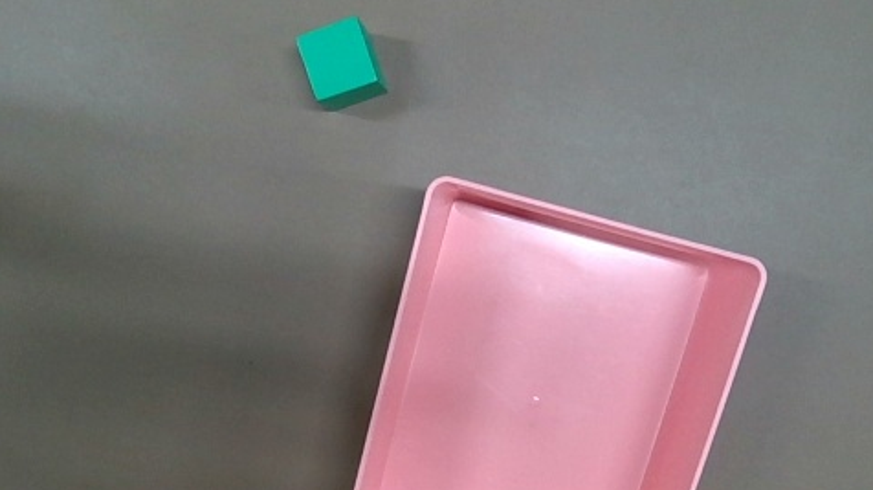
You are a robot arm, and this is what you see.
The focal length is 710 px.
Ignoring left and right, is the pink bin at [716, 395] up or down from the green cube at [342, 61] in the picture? Down.
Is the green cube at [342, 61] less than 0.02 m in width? No.
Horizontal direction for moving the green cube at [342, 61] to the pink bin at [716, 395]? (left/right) Right.
